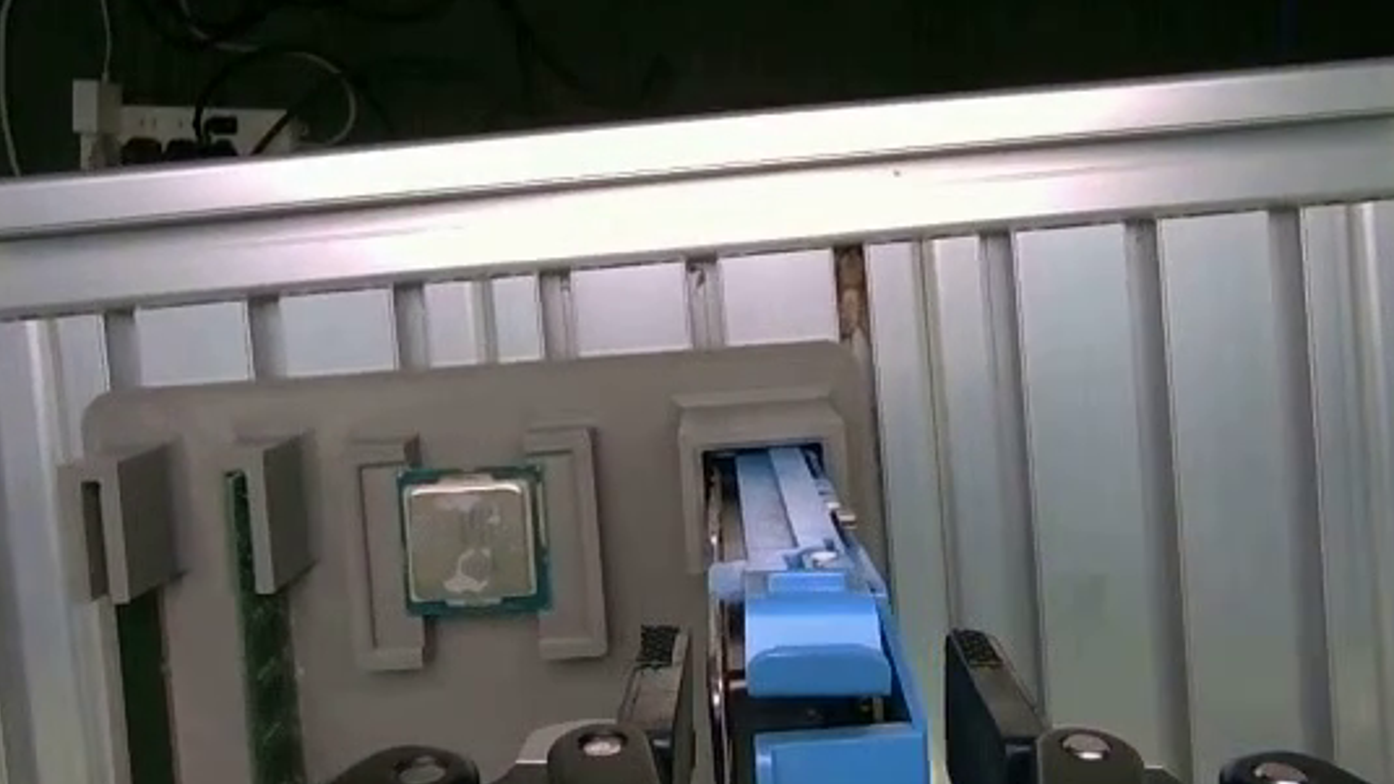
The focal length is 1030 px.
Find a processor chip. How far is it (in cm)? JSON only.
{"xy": [475, 558], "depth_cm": 26.1}
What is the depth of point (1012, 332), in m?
0.282
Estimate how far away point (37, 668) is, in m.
0.281
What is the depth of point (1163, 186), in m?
0.281
